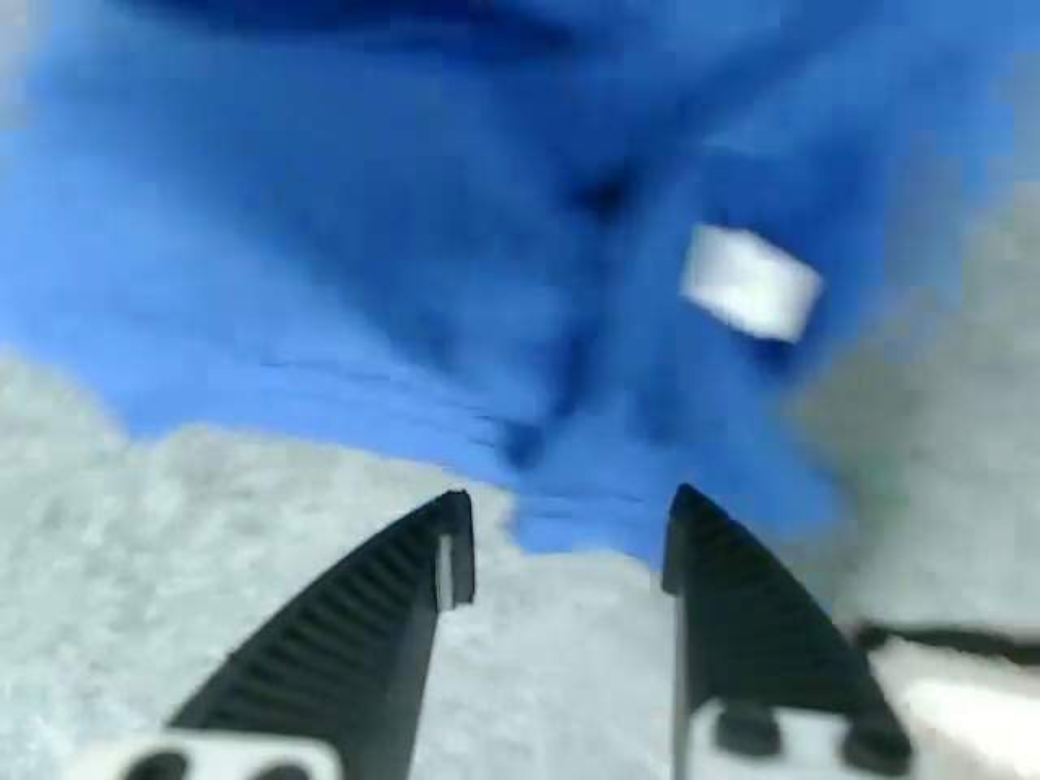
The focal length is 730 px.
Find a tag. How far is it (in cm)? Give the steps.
Location: (748, 281)
Edge pixels: (730, 325), (766, 241)
Size in pixels = sqrt((766 - 730)**2 + (325 - 241)**2) = 91 px
Physical size ~ 1.9 cm
Distance from the camera = focal length * physical size / size in pixels = 730 * 1.9 / 91 = 15.2 cm
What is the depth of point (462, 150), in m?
0.150
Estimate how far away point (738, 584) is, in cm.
10.6
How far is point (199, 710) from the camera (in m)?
0.080
